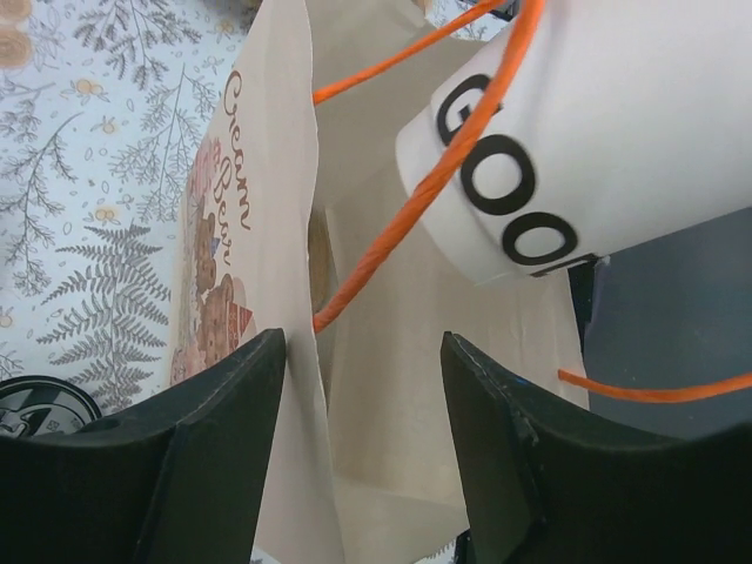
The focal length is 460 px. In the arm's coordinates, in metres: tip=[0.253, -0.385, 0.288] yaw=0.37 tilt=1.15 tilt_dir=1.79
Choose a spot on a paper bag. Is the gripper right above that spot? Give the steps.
Paper bag: at (241, 275)
Spot straight below the gripper: (267, 380)
Gap right in the image ~ -0.037 m
Gap up in the image ~ 0.031 m
Image right, in the arm's axes = (cos(yaw), sin(yaw)) = (cos(0.37), sin(0.37)) = (0.932, 0.362)
Image up, in the arm's axes = (-sin(yaw), cos(yaw)) = (-0.362, 0.932)
Move = gap right * image right + gap up * image up = -0.037 * (0.932, 0.362) + 0.031 * (-0.362, 0.932) = (-0.046, 0.015) m
Goal = tip + move = (0.253, -0.385) + (-0.046, 0.015) = (0.207, -0.370) m
Length of the move = sqrt((-0.046)**2 + 0.015**2) = 0.048 m
Lined up (within 0.02 m)? 0.048 >= 0.02, so no
